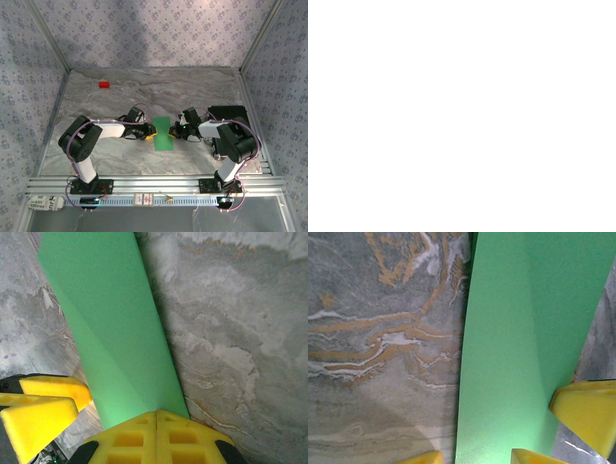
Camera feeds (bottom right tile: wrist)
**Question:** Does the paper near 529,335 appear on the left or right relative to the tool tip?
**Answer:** Right.

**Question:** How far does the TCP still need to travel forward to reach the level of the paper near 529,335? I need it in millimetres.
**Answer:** 34 mm.

